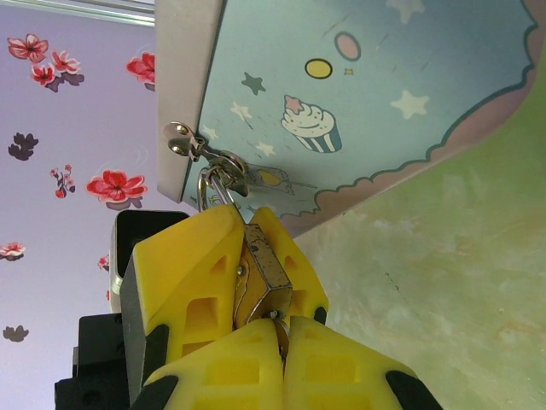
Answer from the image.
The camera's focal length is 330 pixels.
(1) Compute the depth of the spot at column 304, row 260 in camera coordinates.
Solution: ~106 millimetres
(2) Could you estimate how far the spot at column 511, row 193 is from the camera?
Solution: ~130 millimetres
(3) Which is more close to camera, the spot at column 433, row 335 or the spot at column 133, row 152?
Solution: The spot at column 433, row 335
